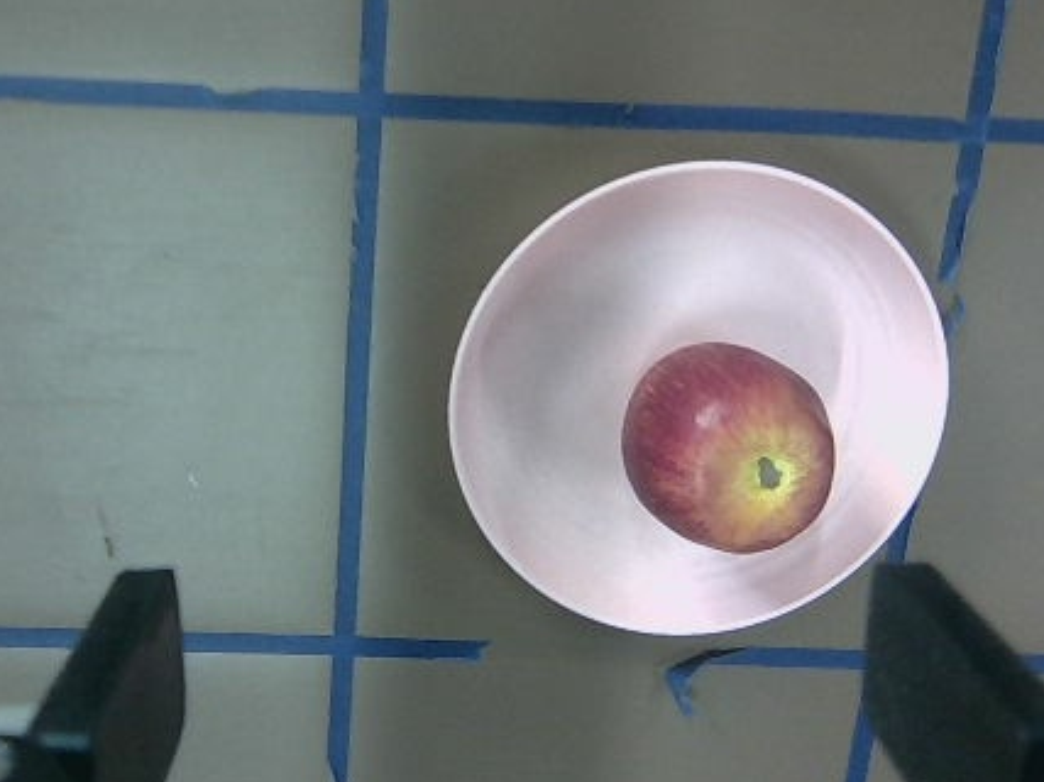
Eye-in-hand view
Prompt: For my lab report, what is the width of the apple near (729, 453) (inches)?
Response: 3.0 in

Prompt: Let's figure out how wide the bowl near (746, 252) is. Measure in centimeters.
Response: 19.6 cm

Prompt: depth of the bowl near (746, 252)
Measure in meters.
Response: 0.455 m

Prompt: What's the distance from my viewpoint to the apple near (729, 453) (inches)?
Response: 16.0 in

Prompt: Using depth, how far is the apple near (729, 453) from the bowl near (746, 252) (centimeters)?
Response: 9.0 cm

